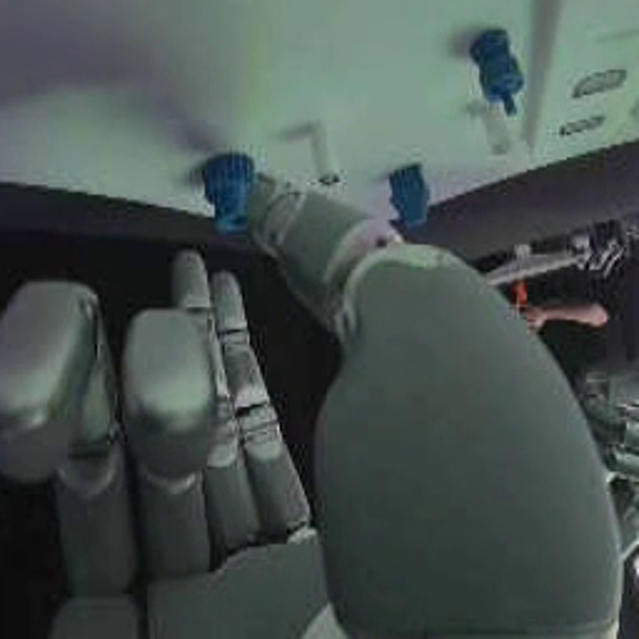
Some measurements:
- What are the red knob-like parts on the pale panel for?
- The knob-like parts on the pale panel are blue, not red, and the photo doesn't show what they're for.
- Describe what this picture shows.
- A grey robotic hand with jointed fingers reaches toward a pale panel fitted with blue knob-like parts, with a dark, cluttered background to the right.
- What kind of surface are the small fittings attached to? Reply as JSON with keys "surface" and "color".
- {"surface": "smooth panel", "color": "pale greenish-white"}
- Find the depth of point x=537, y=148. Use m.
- around 0.163m
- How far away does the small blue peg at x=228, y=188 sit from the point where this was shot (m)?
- around 0.123m
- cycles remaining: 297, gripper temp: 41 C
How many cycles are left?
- There are 297 cycles remaining.
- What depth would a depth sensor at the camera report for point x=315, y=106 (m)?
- around 0.110m
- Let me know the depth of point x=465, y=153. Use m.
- around 0.168m
